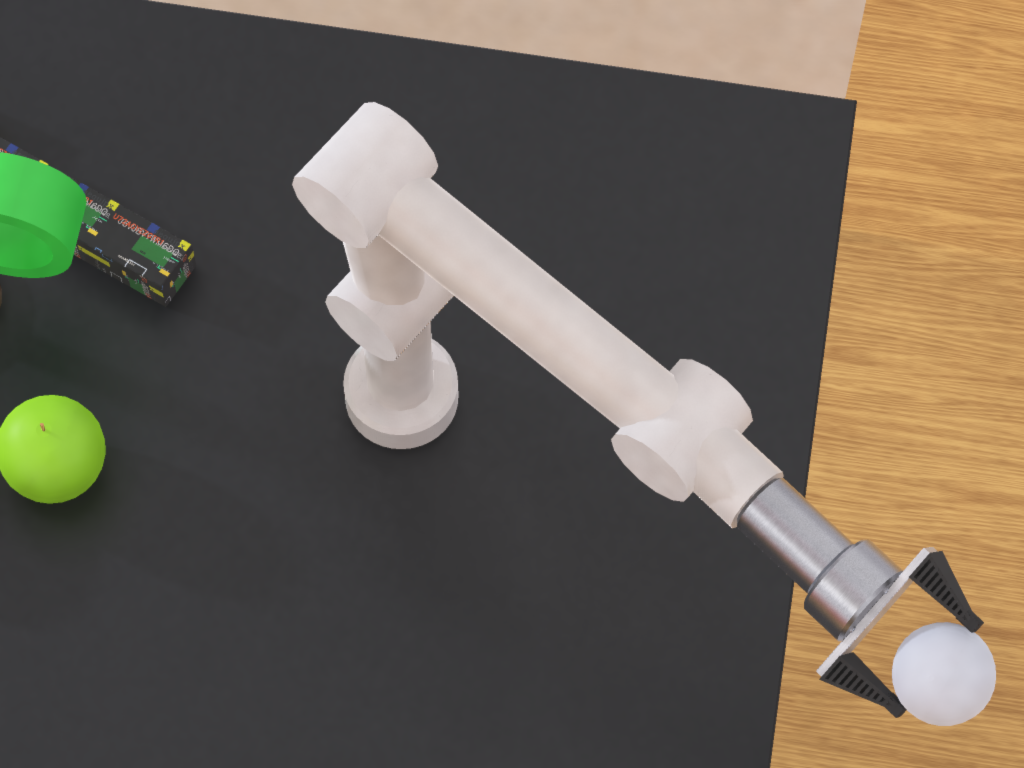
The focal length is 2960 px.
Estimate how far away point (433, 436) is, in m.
2.216
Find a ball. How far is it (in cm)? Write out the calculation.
Location: (943, 674)
Edges: (892, 674), (995, 674)
Span in pixels = 995 − 892 = 103 px
Real span ≈ 6.5 cm
Depth = focal length × real span ÷ span in pixels = 2960 × 6.5 ÷ 103 = 186.8 cm
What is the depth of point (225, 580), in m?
2.180
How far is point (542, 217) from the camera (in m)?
2.301
